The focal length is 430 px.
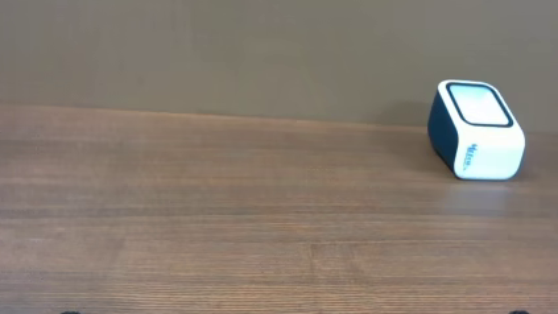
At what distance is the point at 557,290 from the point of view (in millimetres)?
356

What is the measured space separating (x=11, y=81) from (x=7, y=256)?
0.336 m

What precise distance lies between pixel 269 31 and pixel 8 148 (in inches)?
13.47

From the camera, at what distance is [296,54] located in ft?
1.942

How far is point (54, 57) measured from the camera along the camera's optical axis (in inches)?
22.81

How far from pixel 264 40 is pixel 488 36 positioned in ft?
1.021

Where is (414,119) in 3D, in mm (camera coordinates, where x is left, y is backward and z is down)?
(-207, -648, -57)

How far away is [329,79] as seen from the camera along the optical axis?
61.1 cm

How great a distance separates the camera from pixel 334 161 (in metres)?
0.528

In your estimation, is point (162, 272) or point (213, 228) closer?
point (162, 272)

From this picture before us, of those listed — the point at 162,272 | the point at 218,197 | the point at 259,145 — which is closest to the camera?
the point at 162,272

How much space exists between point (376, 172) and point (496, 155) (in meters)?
0.145

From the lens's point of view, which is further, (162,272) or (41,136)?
(41,136)

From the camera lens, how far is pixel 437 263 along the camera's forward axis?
0.378 metres

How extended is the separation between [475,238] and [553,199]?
0.154 metres

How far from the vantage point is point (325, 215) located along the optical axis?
0.429m

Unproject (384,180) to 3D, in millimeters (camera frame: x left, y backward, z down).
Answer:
(-125, -499, 27)

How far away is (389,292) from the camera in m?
0.343

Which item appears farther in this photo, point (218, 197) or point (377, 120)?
point (377, 120)

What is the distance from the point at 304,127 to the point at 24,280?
1.265ft

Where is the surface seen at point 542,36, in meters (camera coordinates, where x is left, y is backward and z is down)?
(-0.373, -0.594, -0.170)

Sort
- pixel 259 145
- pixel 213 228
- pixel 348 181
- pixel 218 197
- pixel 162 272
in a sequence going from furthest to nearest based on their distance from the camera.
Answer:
pixel 259 145 → pixel 348 181 → pixel 218 197 → pixel 213 228 → pixel 162 272

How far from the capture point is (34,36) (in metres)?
0.565
